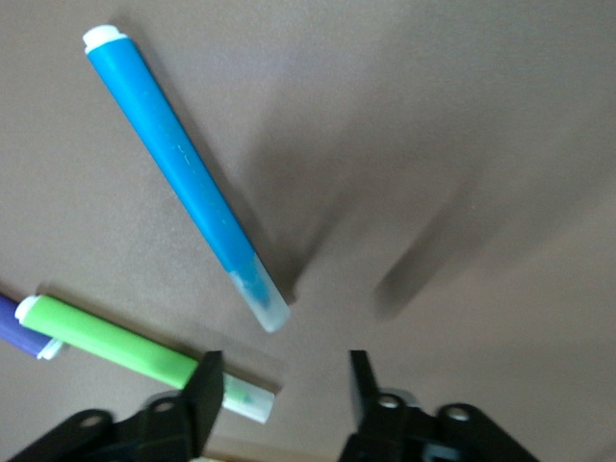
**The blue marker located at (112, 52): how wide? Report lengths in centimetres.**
1.5

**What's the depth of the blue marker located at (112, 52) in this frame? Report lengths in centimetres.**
12.1

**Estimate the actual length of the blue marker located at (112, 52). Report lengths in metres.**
0.135

